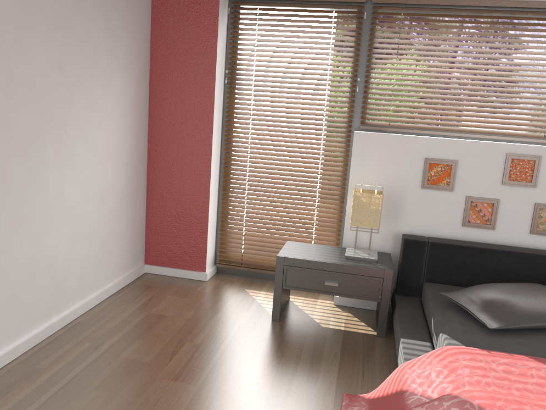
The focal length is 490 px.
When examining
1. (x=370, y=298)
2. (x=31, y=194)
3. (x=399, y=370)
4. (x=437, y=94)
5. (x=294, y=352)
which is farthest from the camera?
(x=437, y=94)

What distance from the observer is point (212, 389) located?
2256mm

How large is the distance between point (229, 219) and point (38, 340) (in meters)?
1.61

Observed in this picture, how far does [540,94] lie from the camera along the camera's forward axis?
3185 millimetres

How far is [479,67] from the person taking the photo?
3.24 meters

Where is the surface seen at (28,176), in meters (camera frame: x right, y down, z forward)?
(-1.19, -0.14, 2.37)

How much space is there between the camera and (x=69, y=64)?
260 centimetres

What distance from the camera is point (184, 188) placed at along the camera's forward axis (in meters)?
3.60

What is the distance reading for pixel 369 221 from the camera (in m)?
2.98

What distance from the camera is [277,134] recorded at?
3593 mm

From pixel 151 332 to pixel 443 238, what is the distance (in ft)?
6.18

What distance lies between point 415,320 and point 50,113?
2.26 meters

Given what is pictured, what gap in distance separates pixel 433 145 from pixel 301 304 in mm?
1375

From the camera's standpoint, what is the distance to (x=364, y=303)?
11.0 ft

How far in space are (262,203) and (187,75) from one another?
1.08 m

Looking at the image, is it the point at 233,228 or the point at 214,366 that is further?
the point at 233,228

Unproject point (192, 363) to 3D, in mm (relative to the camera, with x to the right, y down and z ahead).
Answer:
(-407, 804, 2472)

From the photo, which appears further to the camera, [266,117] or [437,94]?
[266,117]

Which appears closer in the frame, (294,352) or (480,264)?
(294,352)

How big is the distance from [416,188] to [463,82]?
0.80 m

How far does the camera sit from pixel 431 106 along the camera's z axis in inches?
132

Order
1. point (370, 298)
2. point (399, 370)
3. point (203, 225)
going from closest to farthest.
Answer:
point (399, 370), point (370, 298), point (203, 225)

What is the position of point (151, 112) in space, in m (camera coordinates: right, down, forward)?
(-0.89, -0.68, 3.56)
